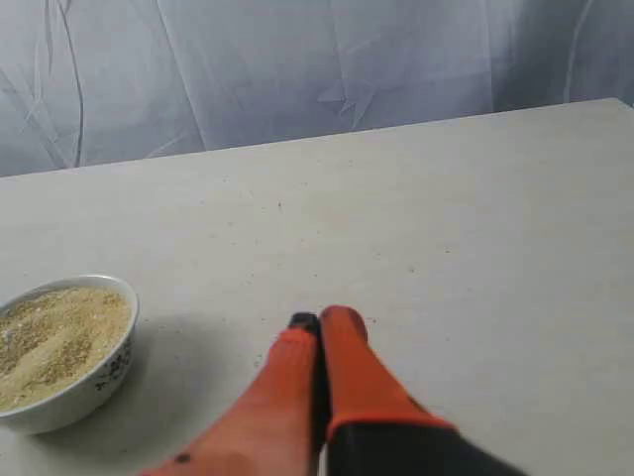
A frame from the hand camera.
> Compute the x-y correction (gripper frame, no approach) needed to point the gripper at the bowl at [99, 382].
5.4in to the left and 5.3in down
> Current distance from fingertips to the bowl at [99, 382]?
approximately 9.9in
